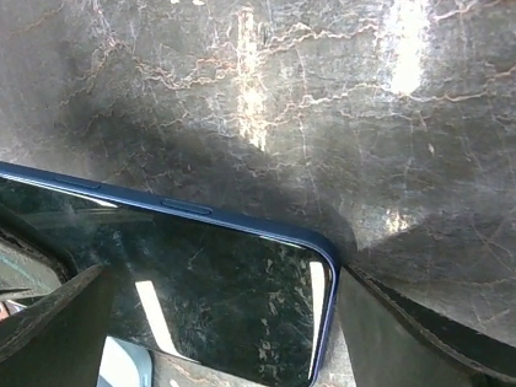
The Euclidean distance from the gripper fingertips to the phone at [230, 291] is 0.017 m.
